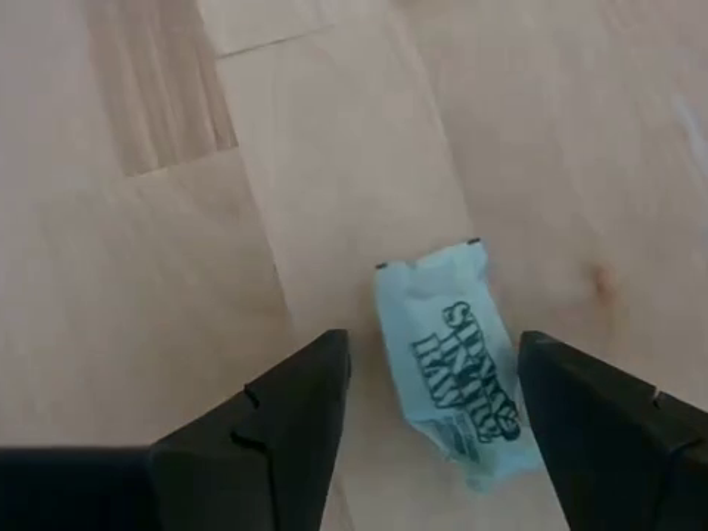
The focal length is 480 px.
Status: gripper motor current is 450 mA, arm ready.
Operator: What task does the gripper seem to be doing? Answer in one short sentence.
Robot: It seems to be picking up or placing a small pale packet.
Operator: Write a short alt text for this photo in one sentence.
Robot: Two black gripper fingers on either side of a small pale green packet on a wooden surface.
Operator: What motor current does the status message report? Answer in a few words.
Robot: 450 mA
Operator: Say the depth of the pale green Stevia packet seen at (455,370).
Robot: 9.9 centimetres
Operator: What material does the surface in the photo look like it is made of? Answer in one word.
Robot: Wood
